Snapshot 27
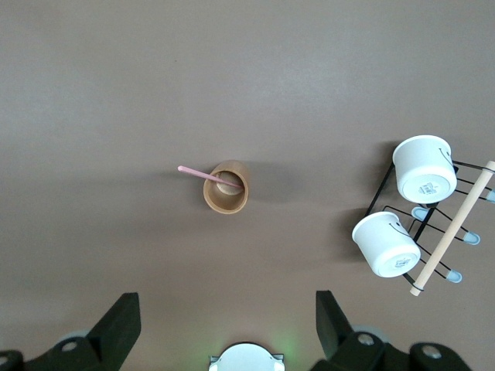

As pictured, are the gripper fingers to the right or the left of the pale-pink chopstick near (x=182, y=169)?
Right
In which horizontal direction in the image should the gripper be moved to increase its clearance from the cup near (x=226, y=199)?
Right
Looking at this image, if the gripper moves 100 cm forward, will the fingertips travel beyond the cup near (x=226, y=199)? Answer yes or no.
Yes
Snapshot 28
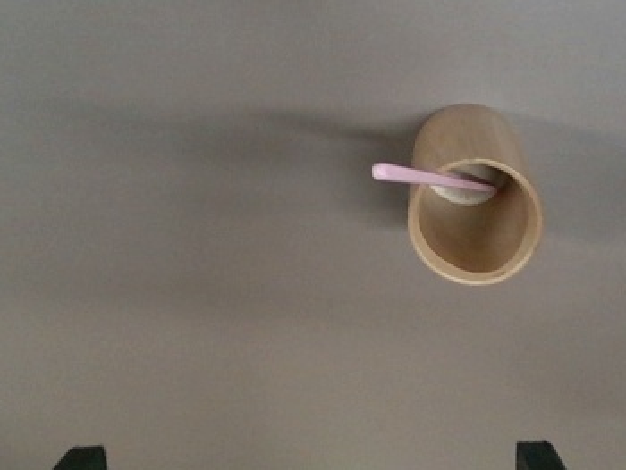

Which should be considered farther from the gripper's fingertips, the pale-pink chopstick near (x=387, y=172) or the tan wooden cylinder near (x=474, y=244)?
The tan wooden cylinder
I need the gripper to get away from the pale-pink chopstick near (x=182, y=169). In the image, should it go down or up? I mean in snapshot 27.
Down
